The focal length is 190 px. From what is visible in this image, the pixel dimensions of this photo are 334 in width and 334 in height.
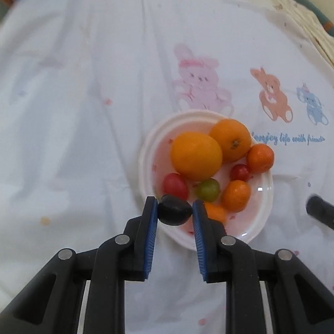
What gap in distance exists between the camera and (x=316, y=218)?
0.14 meters

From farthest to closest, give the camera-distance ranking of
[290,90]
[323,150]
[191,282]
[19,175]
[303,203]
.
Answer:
[290,90] → [323,150] → [303,203] → [191,282] → [19,175]

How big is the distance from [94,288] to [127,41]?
343 millimetres

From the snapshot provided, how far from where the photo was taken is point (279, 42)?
1.432 feet

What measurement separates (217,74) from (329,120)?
37.1cm

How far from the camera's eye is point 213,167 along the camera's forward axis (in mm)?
216

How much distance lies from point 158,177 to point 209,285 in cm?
15.8

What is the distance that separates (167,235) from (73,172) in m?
0.13

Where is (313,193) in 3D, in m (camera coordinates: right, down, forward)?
(0.289, 0.057, 0.290)

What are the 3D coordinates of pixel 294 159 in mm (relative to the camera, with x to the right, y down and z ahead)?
(243, -12, 302)

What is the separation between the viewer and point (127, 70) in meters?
0.26

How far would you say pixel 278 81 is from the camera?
35.9 cm

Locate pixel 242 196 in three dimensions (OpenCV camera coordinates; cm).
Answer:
(9.3, 3.7, 22.2)

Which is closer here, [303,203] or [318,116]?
[303,203]

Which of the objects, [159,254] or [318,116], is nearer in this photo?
[159,254]

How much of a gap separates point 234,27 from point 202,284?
56.8 centimetres

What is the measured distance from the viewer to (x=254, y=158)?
9.42 inches

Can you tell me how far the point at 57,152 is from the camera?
19.0 centimetres

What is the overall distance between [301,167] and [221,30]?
362 mm

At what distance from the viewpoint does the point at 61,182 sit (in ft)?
0.60

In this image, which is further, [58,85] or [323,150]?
[323,150]

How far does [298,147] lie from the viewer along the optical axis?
0.32 m

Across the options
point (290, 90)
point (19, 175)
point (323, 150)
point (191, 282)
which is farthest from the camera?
point (290, 90)
